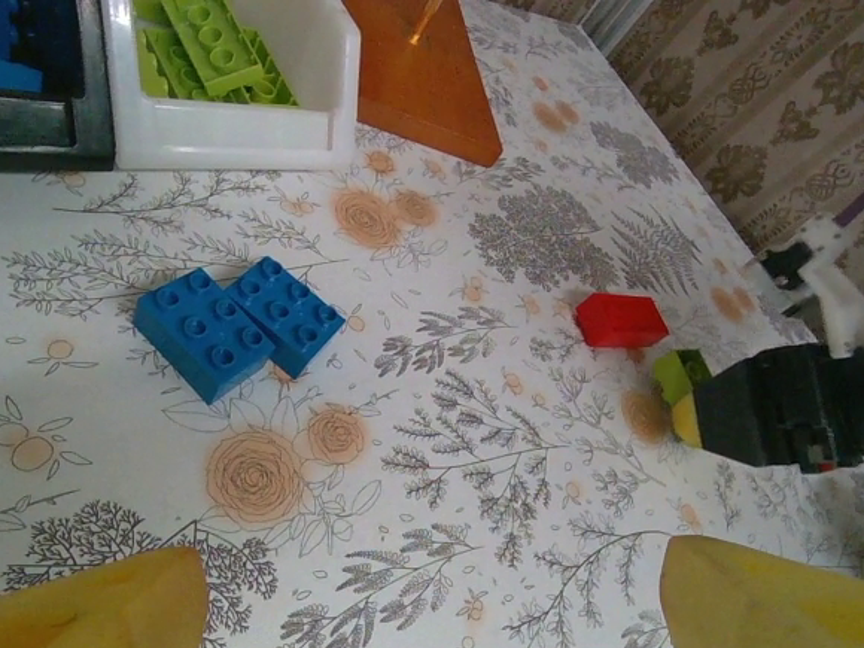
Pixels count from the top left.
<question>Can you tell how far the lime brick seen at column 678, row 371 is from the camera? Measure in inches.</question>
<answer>15.2</answer>
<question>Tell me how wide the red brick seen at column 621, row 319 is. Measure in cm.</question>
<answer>3.6</answer>
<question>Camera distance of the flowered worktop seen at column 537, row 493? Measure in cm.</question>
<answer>30.5</answer>
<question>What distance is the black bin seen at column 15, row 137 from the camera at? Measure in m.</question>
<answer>0.216</answer>
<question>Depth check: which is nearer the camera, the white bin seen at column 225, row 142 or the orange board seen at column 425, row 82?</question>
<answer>white bin</answer>
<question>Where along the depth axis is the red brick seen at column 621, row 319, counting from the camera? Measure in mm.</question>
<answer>386</answer>
